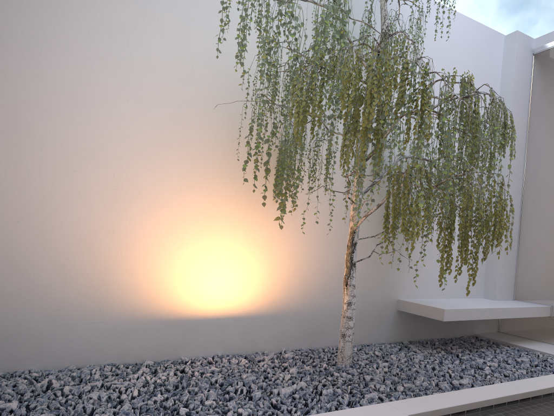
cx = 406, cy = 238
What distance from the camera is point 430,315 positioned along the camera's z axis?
397 cm

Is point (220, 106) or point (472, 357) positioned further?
point (472, 357)

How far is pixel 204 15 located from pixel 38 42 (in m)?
1.03

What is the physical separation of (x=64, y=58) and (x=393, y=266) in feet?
9.45

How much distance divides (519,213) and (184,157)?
3.42m

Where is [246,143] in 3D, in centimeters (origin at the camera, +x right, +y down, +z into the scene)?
(-111, -66, 315)

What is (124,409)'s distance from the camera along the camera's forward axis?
2.26 meters

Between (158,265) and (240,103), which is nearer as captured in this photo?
(158,265)

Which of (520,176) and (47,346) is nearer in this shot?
(47,346)

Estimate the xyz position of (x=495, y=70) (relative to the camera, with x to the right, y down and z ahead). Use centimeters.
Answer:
(97, -188, 507)

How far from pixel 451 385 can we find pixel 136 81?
296 cm

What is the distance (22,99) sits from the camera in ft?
8.92

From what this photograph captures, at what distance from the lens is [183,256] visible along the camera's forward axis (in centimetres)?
326

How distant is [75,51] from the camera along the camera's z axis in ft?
9.39

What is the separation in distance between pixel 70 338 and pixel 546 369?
3427mm

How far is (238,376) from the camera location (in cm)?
296

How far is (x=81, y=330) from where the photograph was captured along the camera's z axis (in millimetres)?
2920

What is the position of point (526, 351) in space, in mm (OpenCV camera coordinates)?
(1186, 1081, 4359)

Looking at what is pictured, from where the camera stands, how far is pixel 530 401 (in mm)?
2886

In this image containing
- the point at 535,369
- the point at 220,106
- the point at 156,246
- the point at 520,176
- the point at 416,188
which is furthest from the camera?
the point at 520,176

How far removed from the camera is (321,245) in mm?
3887

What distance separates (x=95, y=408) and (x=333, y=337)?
6.43 ft

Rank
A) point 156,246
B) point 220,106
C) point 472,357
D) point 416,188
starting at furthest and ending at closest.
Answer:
point 472,357, point 220,106, point 156,246, point 416,188
